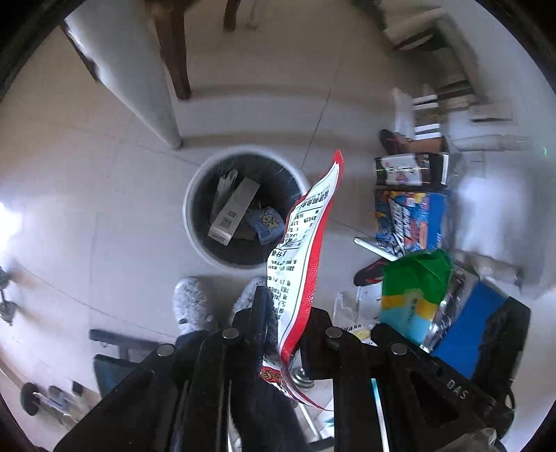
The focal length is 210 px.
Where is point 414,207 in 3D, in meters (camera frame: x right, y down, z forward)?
(0.437, -0.095, 0.591)

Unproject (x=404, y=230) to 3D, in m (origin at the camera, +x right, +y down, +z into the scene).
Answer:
(0.430, -0.019, 0.650)

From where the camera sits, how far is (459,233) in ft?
2.150

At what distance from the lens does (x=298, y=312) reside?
7.7 centimetres

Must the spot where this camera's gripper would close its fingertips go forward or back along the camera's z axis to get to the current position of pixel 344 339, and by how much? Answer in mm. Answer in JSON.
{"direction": "back", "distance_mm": 60}

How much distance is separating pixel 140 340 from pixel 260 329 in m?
0.800

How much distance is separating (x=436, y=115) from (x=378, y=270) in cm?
74.9

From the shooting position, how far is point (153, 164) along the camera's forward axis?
537mm

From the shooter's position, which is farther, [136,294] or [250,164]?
[136,294]

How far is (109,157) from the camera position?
47.9 centimetres

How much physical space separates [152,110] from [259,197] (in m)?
0.371

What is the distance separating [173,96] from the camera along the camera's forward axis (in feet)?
1.670

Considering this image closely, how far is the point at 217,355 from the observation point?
61 mm

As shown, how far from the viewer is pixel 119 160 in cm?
49.4

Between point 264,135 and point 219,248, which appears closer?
point 219,248

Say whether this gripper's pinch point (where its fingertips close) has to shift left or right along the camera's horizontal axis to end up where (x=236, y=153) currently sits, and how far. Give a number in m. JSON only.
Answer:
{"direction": "left", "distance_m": 0.086}

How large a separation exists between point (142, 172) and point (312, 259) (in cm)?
65.8

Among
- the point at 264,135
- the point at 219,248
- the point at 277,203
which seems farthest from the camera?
the point at 264,135

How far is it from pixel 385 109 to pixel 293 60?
45.0 centimetres

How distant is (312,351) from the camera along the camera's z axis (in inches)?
2.71

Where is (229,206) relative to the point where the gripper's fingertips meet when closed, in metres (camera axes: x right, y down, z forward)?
(-0.106, -0.096, 0.297)

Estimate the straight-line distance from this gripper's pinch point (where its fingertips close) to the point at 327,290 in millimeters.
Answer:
732

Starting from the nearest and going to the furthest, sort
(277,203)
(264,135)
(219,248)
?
(219,248) < (277,203) < (264,135)

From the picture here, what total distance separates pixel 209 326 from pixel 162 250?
0.898ft

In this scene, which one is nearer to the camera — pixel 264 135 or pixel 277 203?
pixel 277 203

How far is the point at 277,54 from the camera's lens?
0.566 meters

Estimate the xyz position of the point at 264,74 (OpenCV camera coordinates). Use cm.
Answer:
(-5.4, -55.5, 57.4)
